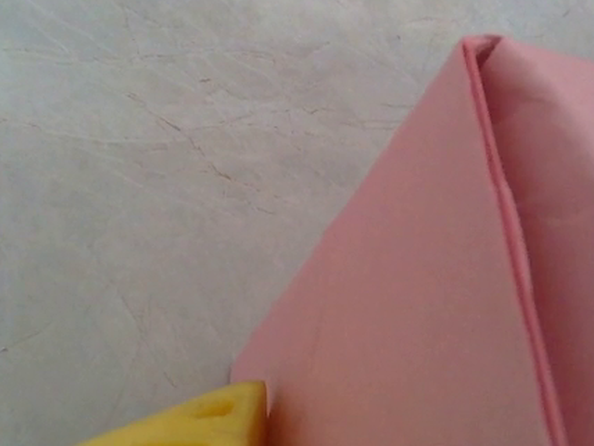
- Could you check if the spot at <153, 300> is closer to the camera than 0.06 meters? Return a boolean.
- false
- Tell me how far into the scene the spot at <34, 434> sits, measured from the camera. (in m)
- around 0.114 meters
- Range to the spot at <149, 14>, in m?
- around 0.157 meters
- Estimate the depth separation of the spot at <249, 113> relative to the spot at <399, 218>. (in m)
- around 0.089 meters
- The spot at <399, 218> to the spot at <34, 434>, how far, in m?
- around 0.092 meters
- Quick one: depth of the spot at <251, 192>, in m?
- around 0.148 meters
